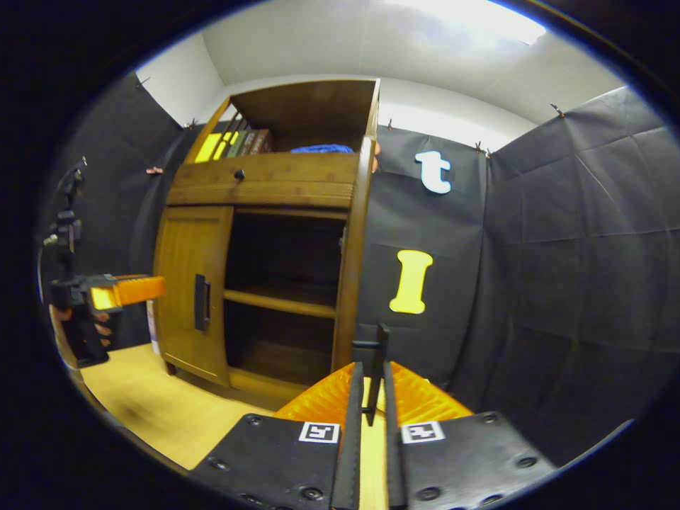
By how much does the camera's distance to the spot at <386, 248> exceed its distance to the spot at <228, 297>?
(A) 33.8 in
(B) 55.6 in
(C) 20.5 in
C
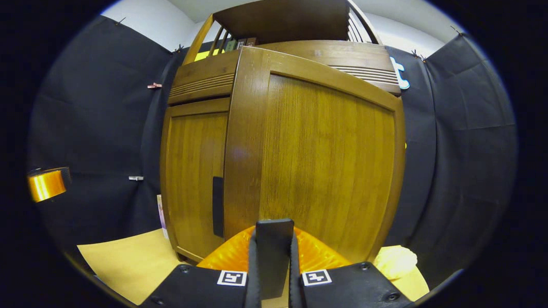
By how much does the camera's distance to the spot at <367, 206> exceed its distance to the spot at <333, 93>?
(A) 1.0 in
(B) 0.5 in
A
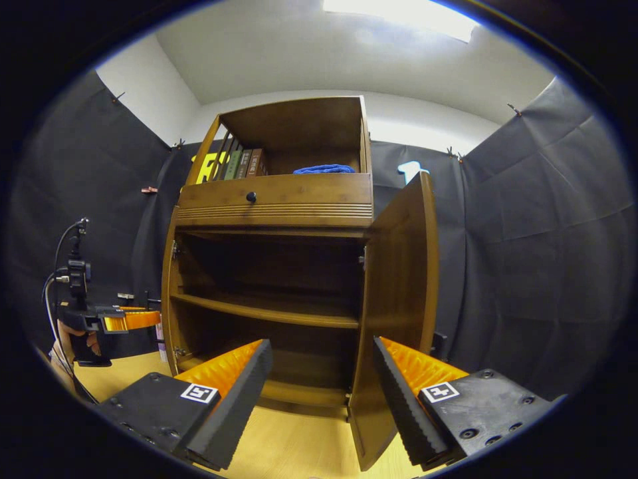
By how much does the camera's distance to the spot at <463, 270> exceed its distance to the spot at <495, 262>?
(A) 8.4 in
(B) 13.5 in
A
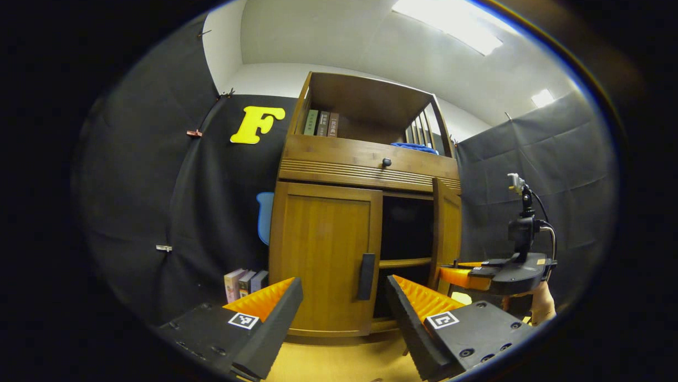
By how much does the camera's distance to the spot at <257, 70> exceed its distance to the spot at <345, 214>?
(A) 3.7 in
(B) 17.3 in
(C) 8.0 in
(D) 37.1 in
D
